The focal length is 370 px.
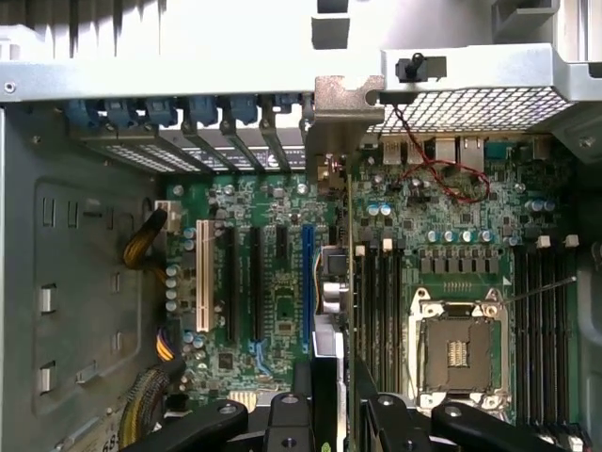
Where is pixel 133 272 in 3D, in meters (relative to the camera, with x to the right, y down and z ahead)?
(-0.120, 0.030, 0.264)

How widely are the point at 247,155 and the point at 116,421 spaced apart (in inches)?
7.68

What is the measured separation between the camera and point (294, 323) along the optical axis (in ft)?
0.966

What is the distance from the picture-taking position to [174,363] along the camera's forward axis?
0.783ft

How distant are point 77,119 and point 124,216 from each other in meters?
0.085

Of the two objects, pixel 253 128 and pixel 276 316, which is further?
pixel 276 316

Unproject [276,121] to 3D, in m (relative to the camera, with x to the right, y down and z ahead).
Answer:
(-0.012, -0.055, 0.188)

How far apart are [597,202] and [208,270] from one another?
0.288 meters

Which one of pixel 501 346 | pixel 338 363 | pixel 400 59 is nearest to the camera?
pixel 338 363

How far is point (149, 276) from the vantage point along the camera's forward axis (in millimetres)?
286

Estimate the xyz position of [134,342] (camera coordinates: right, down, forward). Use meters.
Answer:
(-0.119, 0.080, 0.264)

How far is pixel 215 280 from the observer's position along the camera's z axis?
11.70 inches

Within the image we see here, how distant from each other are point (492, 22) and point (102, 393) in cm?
40.1

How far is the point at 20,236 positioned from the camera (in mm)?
163

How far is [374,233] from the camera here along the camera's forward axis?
29.2cm

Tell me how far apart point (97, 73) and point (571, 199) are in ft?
1.065

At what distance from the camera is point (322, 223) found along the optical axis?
0.295m

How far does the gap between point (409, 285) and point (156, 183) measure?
218 millimetres

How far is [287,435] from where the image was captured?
0.082 metres

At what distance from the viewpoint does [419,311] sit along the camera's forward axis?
288 millimetres

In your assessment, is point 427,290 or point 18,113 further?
point 427,290

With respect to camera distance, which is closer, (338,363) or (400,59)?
(338,363)

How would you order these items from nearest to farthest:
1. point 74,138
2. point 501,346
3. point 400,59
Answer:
1. point 400,59
2. point 74,138
3. point 501,346
